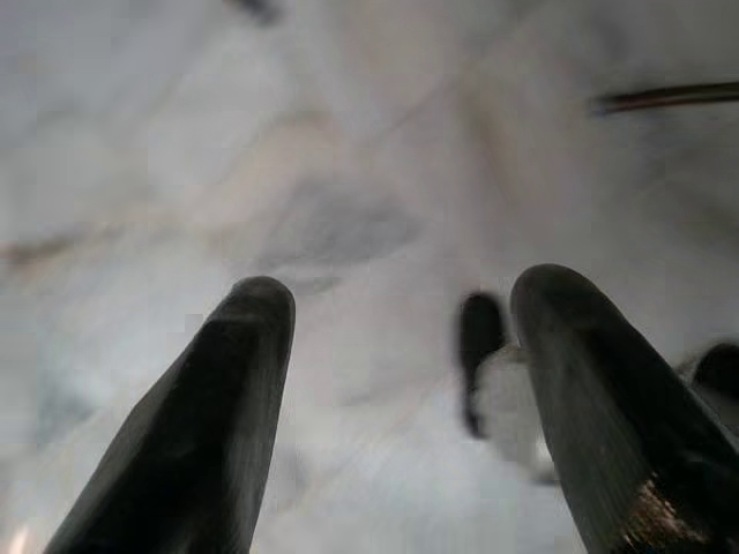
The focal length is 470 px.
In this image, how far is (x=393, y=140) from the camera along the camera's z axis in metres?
0.629

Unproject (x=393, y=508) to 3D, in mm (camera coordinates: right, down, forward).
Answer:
(26, 313, 634)

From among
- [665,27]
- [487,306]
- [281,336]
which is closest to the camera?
[281,336]

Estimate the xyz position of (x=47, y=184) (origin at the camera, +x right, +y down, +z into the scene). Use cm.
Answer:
(-57.7, -16.7, 82.2)

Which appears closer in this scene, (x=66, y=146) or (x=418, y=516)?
(x=418, y=516)

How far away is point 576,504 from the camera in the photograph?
0.076 m

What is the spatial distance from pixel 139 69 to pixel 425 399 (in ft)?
2.460

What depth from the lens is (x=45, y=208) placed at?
0.809 m

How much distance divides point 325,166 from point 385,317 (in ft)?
0.719

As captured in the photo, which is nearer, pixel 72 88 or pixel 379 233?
pixel 379 233

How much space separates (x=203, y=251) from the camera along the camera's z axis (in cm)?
65.7

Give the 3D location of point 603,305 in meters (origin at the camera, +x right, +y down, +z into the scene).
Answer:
(0.040, 0.005, 0.082)

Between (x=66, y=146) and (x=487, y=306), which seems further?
(x=66, y=146)

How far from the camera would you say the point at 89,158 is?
0.813 metres

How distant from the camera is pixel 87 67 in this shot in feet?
2.796

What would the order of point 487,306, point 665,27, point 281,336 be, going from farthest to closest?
point 665,27
point 487,306
point 281,336

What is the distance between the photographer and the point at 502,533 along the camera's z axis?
0.622 metres

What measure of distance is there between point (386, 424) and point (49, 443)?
0.499m

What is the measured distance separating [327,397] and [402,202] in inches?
11.12

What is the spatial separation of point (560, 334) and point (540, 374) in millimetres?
12

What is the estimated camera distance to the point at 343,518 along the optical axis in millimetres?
642

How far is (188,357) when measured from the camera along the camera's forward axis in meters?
0.068

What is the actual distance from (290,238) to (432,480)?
1.243 feet
